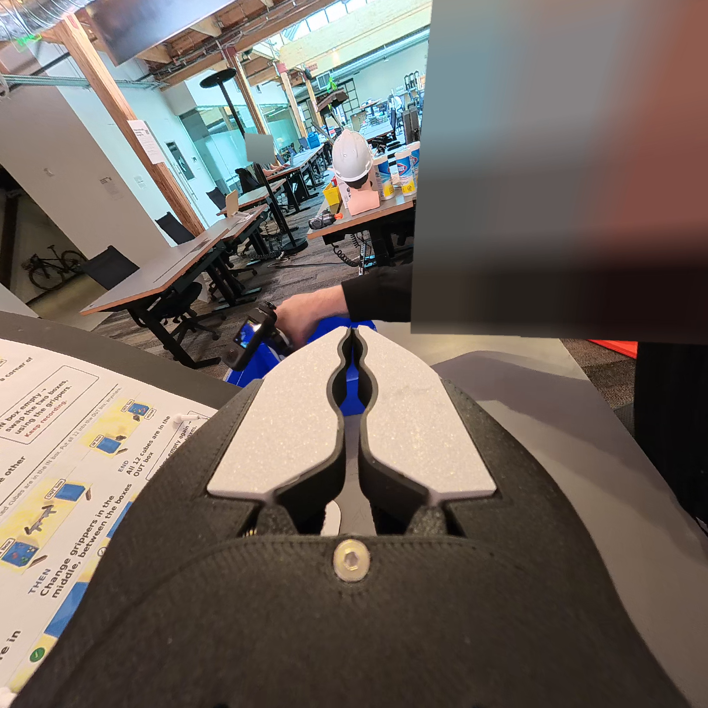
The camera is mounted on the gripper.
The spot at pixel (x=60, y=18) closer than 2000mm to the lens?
No
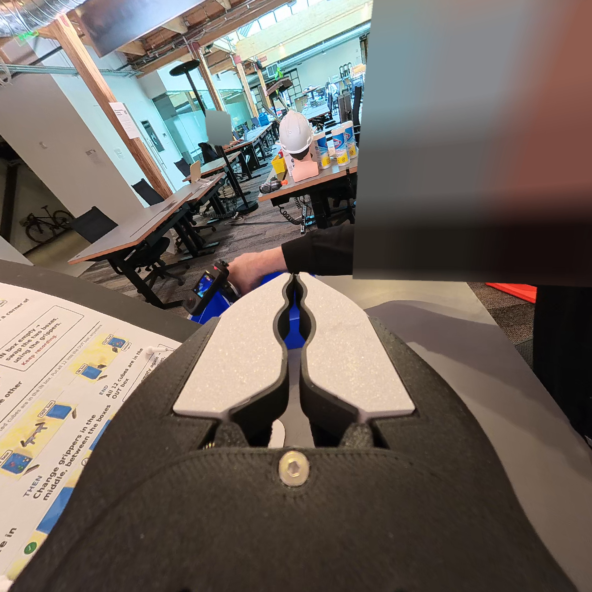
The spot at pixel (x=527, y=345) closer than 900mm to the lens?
Yes
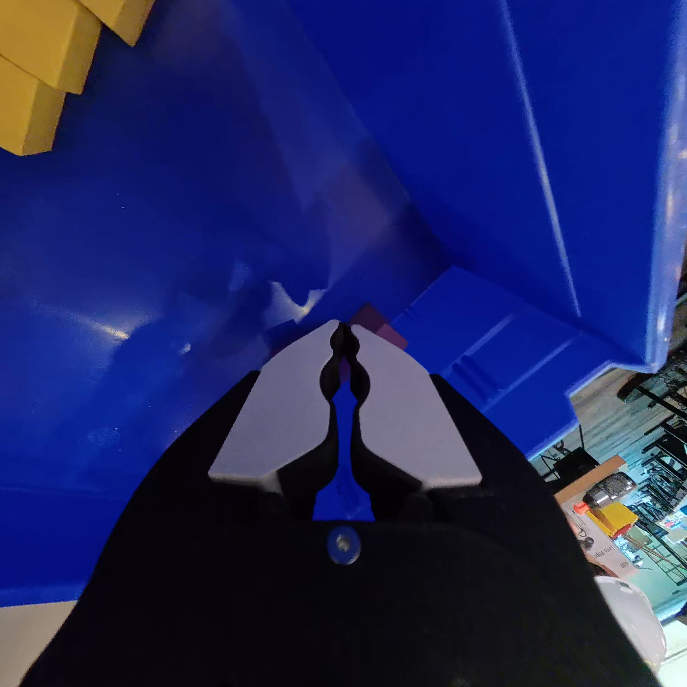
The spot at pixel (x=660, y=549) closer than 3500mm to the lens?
No
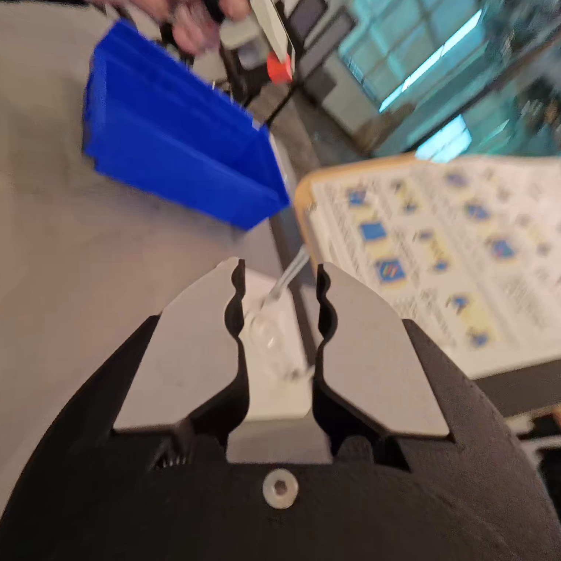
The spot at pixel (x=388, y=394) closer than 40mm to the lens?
No
